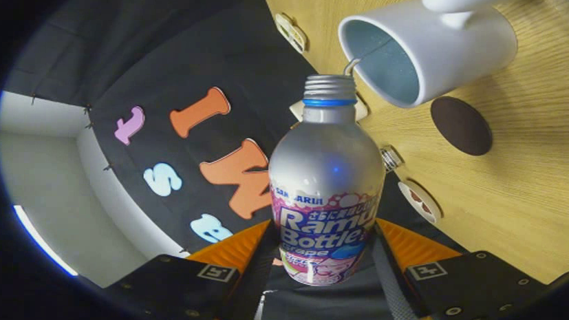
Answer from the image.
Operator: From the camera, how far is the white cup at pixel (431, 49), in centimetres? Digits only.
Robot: 7.3
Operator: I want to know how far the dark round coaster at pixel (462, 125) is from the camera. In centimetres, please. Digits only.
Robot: 20.3
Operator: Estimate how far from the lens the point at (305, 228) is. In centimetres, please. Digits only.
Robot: 11.3
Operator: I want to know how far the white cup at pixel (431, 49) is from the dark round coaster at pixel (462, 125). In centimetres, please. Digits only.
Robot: 19.5
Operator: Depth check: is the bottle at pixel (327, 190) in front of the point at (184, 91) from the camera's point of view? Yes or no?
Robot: yes
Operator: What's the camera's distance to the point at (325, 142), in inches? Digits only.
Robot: 4.0
